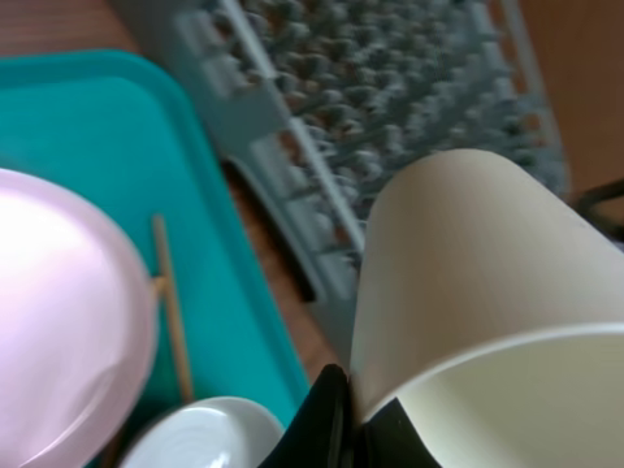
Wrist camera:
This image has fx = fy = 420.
what is distance of pixel column 178, row 185 to the camera
Roughly is fine. Write numbers in words. thirteen inches
what is distance of pixel column 109, row 337 to the camera
Roughly is fine. Write numbers in words. eleven inches
what is distance of pixel column 66, row 243 to the camera
Roughly is fine. Write numbers in words. eleven inches
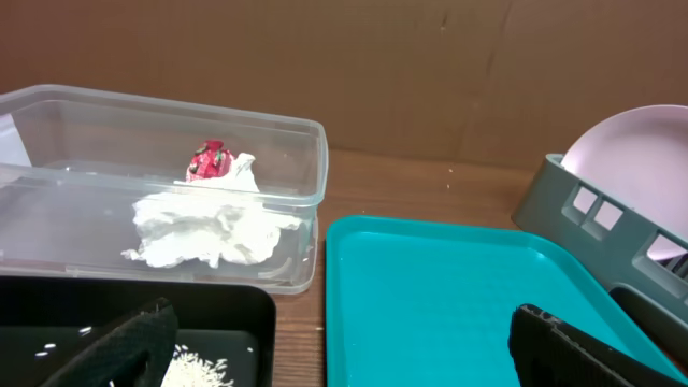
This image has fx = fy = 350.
what is distance of pixel column 521, row 244 to the camera
Roughly is fine. Write numbers in words. eighteen inches
what is distance of pixel column 467, row 251 to the camera
Roughly is fine. Write numbers in words. seventeen inches
what is distance of pixel column 448, row 165 to the camera
Roughly is fine. Write numbers in words. twenty-six inches
